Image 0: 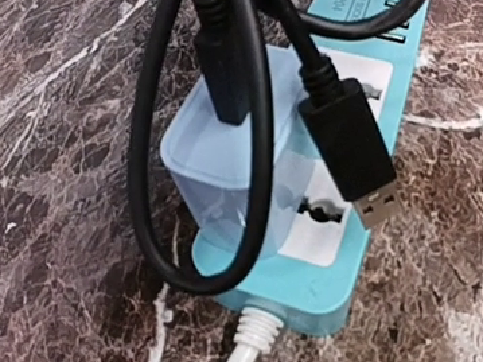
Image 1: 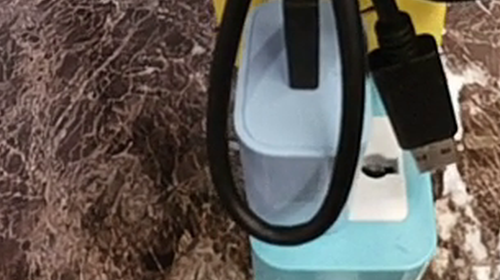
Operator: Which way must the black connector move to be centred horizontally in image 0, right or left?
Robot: left
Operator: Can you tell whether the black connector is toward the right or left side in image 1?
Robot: right
